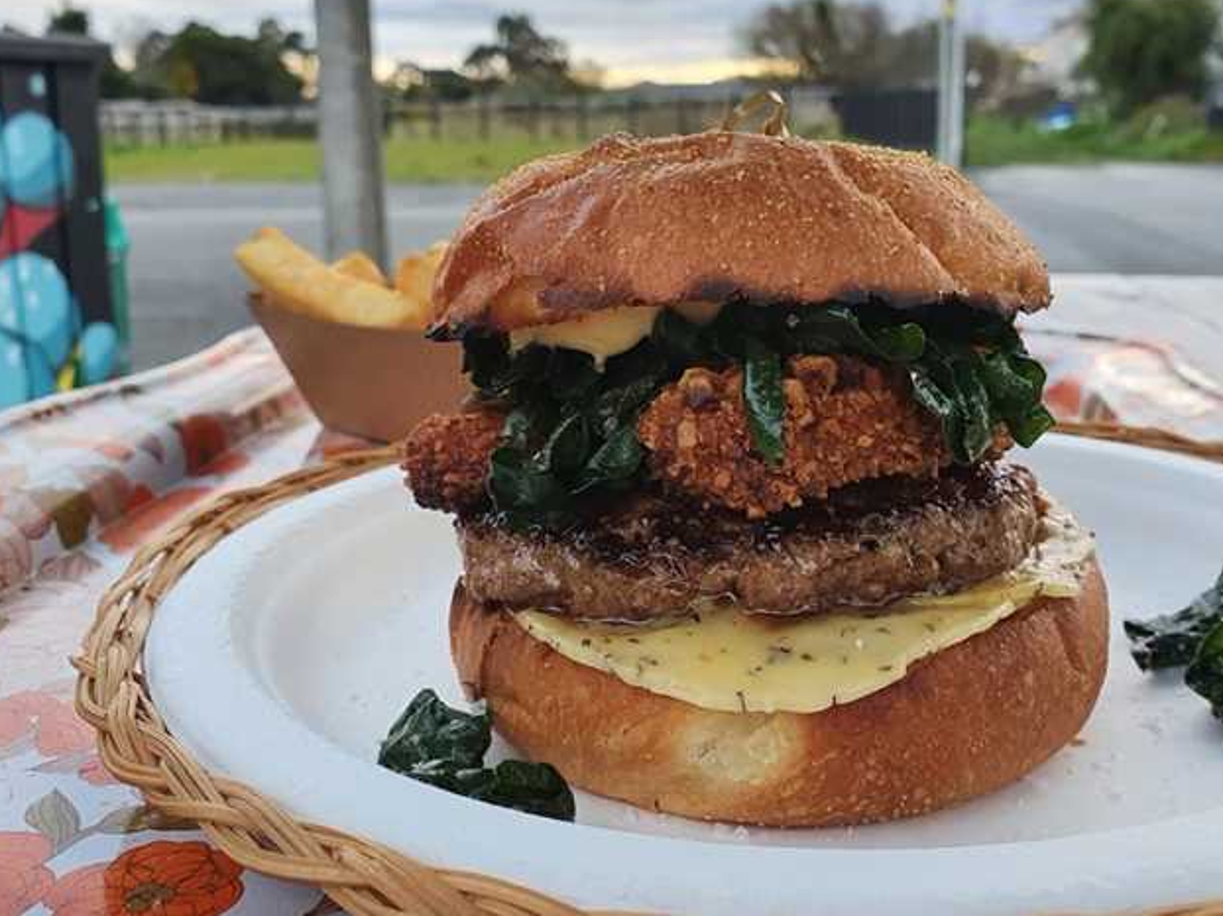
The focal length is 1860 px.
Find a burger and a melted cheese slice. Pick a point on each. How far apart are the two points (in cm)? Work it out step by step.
Burger: at (754, 480), depth ≈ 31.9 cm
Melted cheese slice: at (815, 641), depth ≈ 32.3 cm
Gap across the image ≈ 3.0 cm
Depth gap = 32.3 − 31.9 = 0.4 cm
Distance = √(gap across the image² + depth gap²) = √(3.0² + 0.4²) = 3.0 cm
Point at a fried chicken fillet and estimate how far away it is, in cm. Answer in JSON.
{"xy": [718, 443], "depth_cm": 31.9}
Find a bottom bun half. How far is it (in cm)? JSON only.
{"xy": [805, 753], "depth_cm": 31.1}
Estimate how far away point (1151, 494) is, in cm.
43.6
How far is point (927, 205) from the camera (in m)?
0.336
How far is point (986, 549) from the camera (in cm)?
33.6
